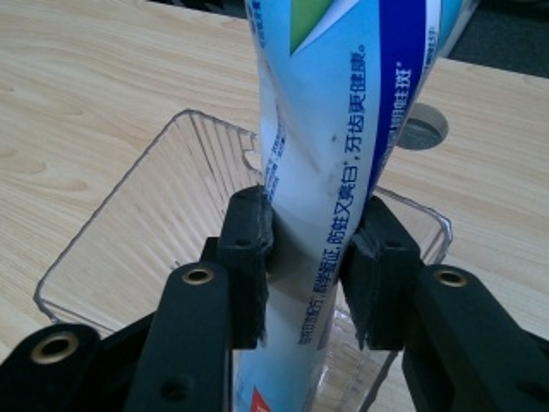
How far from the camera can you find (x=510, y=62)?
1.190 metres

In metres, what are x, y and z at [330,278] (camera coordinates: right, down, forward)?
(0.013, 0.017, 0.088)

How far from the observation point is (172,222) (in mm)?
171

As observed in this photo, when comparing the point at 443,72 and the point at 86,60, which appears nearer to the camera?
the point at 443,72

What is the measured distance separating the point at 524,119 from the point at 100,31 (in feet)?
1.382

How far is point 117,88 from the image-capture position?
35.1 cm

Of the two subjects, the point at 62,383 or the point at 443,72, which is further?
the point at 443,72

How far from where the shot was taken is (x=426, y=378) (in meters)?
0.067

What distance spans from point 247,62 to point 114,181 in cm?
16.2

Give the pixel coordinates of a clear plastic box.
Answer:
(141, 206)

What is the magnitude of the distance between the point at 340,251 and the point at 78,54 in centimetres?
41.6

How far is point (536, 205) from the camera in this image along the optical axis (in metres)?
0.234

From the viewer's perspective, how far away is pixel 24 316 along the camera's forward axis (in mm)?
236

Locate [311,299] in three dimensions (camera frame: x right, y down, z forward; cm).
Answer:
(0.9, 2.2, 9.0)

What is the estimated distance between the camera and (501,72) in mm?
300

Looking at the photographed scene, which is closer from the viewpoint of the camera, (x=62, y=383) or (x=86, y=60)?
(x=62, y=383)

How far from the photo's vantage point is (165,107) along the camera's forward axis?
32.7 cm

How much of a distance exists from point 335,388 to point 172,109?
254 millimetres
